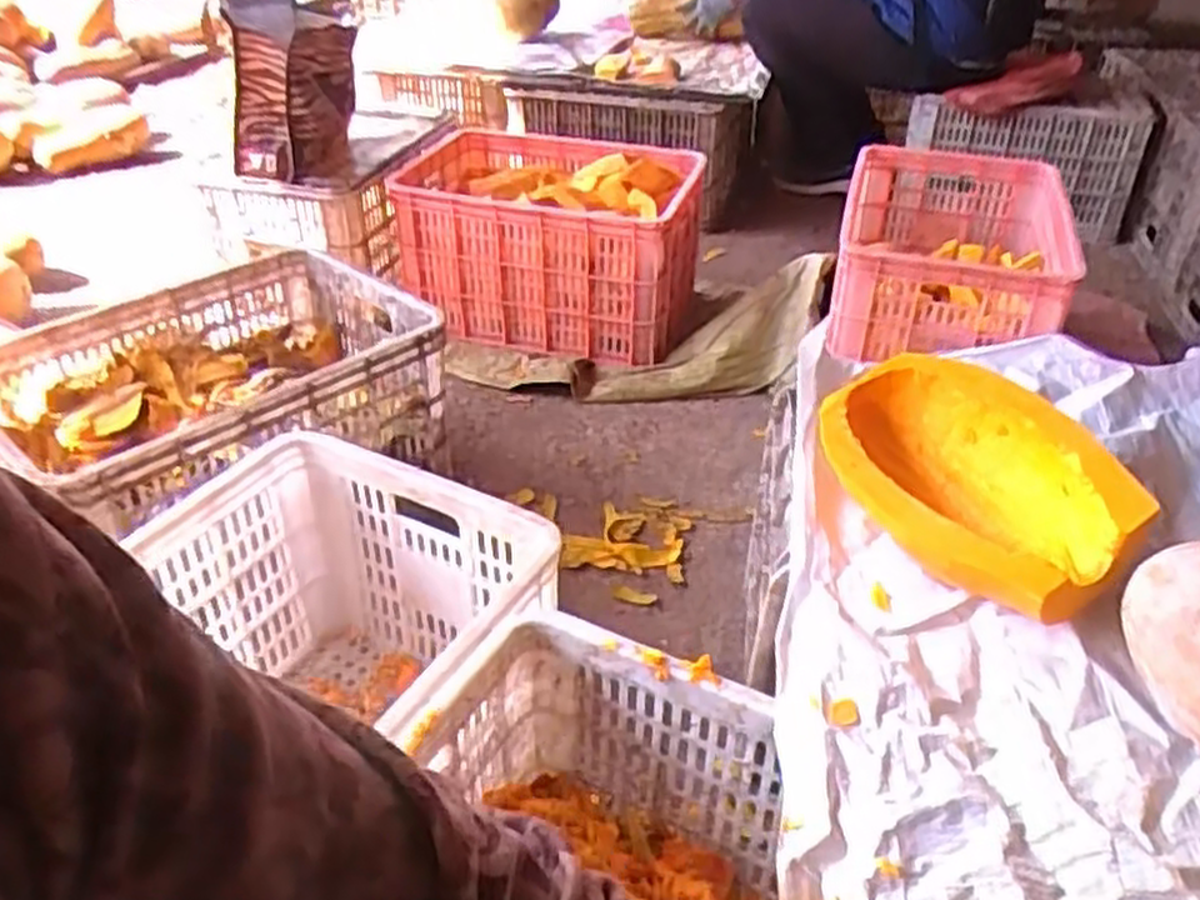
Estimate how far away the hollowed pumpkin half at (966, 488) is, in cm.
74.4
